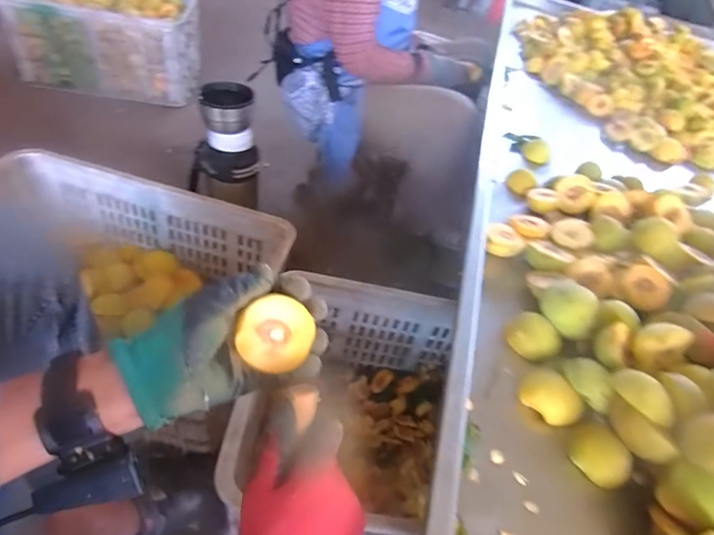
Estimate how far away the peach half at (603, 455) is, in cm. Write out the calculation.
Edges: (574, 430), (626, 482)
Physical span: about 7.4 cm
Span in pixels = sqrt((626 - 574)^2 + (482 - 430)^2) = 74 px
Focal length: about 450 px
Distance from the camera = focal length * physical span / span in pixels = 450 * 7.4 / 74 = 45.0 cm
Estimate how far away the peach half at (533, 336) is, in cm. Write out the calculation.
Edges: (514, 317), (553, 356)
Physical span: about 6.5 cm
Span in pixels = sqrt((553 - 514)^2 + (356 - 317)^2) = 55 px
Distance from the camera = focal length * physical span / span in pixels = 450 * 6.5 / 55 = 53.2 cm
